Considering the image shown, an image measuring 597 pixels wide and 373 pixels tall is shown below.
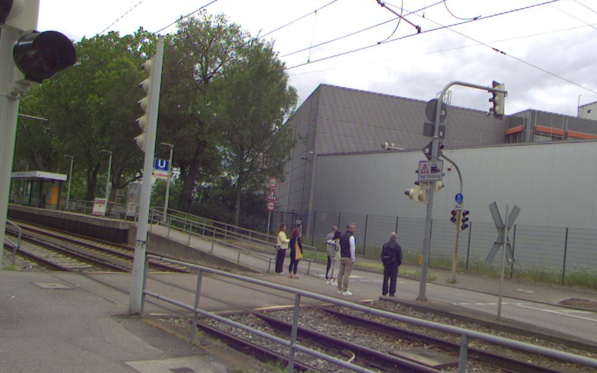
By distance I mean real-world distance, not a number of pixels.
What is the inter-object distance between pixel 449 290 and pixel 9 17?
60.1 feet

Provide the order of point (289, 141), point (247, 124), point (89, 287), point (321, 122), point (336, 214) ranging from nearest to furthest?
point (89, 287)
point (247, 124)
point (289, 141)
point (336, 214)
point (321, 122)

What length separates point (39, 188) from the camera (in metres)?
47.9

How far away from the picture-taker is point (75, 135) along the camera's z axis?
5856 cm

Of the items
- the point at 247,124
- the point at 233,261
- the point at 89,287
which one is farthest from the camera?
the point at 247,124

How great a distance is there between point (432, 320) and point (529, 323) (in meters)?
2.54

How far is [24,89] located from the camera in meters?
3.16

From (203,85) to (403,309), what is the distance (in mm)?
34755

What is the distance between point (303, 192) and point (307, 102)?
318 inches

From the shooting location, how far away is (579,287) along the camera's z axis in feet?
71.1

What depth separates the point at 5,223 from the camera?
3175 millimetres

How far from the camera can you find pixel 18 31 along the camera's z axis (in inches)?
127

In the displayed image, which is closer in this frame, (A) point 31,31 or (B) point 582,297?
(A) point 31,31

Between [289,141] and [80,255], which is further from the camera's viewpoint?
[289,141]

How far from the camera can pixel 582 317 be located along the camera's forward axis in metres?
14.4

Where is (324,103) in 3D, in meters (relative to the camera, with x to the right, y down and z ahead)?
(2.09, -6.34, 42.53)

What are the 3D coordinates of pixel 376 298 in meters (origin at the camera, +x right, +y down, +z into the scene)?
(2.03, 2.78, 13.48)

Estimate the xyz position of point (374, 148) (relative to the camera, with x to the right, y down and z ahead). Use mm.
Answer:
(6265, -2917, 43066)

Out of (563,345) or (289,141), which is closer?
(563,345)

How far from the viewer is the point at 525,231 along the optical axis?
27.5 m

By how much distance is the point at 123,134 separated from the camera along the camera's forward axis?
42253 mm

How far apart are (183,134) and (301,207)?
11563 mm

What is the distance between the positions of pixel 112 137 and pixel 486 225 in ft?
119
